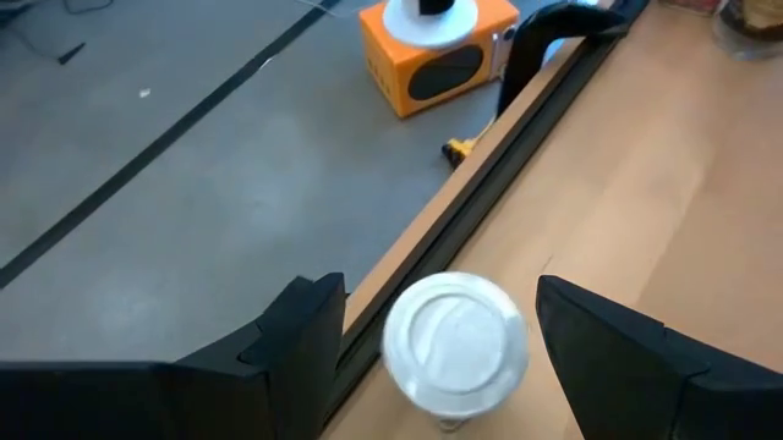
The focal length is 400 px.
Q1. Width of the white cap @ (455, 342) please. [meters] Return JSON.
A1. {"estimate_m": 0.044}

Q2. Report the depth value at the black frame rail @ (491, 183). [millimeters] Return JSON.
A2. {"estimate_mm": 256}

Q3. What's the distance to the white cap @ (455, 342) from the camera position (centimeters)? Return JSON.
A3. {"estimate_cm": 12.2}

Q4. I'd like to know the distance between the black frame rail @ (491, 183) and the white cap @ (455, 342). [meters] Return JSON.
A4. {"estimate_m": 0.154}

